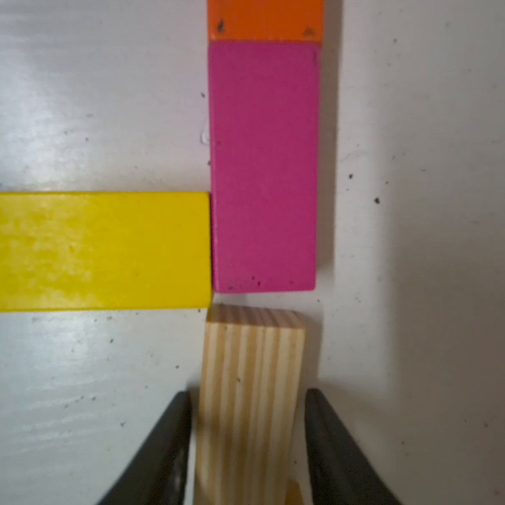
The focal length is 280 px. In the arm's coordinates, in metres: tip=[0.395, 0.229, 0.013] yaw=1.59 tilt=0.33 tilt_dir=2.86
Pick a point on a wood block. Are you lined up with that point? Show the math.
Wood block: at (251, 350)
Going straight down, the gripper lands at: (246, 408)
Error right in the image ≈ 0.000 m
Error up in the image ≈ 0.023 m
Image right, in the arm's axes = (cos(yaw), sin(yaw)) = (cos(1.59), sin(1.59)) = (-0.019, 1.000)
Image up, in the arm's axes = (-sin(yaw), cos(yaw)) = (-1.000, -0.019)
Move = error right × image right + error up × image up = 0.000 × (-0.019, 1.000) + 0.023 × (-1.000, -0.019) = (-0.023, 0.000) m
New position = tip + move = (0.395, 0.229) + (-0.023, 0.000) = (0.372, 0.229) m
Length of the move = √((-0.023)² + 0.000²) = 0.023 m
Lined up (within 0.02 m)? 0.023 ≥ 0.02, so no
